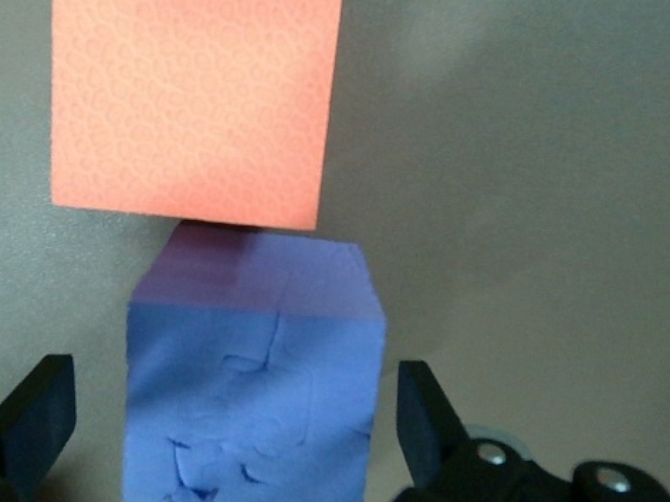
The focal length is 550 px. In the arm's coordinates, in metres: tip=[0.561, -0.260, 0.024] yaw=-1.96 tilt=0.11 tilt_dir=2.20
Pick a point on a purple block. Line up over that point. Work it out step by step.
Purple block: at (251, 380)
Spot straight below the gripper: (236, 388)
Error right in the picture ≈ 0.007 m
Error up in the picture ≈ 0.019 m
Picture right, in the arm's axes = (cos(yaw), sin(yaw)) = (cos(-1.96), sin(-1.96)) = (-0.379, -0.925)
Picture up, in the arm's axes = (-sin(yaw), cos(yaw)) = (0.925, -0.379)
Move = error right × picture right + error up × picture up = 0.007 × (-0.379, -0.925) + 0.019 × (0.925, -0.379) = (0.015, -0.014) m
Target = tip + move = (0.561, -0.260) + (0.015, -0.014) = (0.576, -0.274) m
Length of the move = √(0.015² + (-0.014)²) = 0.021 m
Lined up already (within 0.02 m)? 0.021 ≥ 0.02, so no
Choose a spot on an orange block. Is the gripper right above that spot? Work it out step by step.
Orange block: at (195, 71)
Spot straight below the gripper: (236, 388)
Error right in the picture ≈ -0.002 m
Error up in the picture ≈ 0.093 m
Picture right, in the arm's axes = (cos(yaw), sin(yaw)) = (cos(-1.96), sin(-1.96)) = (-0.379, -0.925)
Picture up, in the arm's axes = (-sin(yaw), cos(yaw)) = (0.925, -0.379)
Move = error right × picture right + error up × picture up = -0.002 × (-0.379, -0.925) + 0.093 × (0.925, -0.379) = (0.087, -0.033) m
Target = tip + move = (0.561, -0.260) + (0.087, -0.033) = (0.648, -0.293) m
Length of the move = √(0.087² + (-0.033)²) = 0.093 m
Lined up (within 0.02 m)? 0.093 ≥ 0.02, so no
